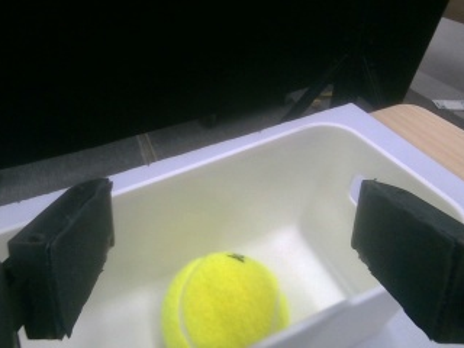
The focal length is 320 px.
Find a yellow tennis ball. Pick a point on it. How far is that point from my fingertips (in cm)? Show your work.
Where the fingertips would meet: at (228, 192), depth ≈ 11.2 cm
Yellow tennis ball: at (224, 308), depth ≈ 14.5 cm
Ahead = object depth - fingertip depth = 14.5 - 11.2 = 3.3 cm
Right of the fingertips ≈ 0.0 cm
Down from the fingertips ≈ 5.6 cm
Distance = sqrt(ahead^2 + right^2 + down^2) = sqrt(3.3^2 + 0.0^2 + 5.6^2) = 6.5 cm
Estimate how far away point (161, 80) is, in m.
1.032
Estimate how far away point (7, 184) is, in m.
1.272
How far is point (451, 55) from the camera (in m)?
1.876
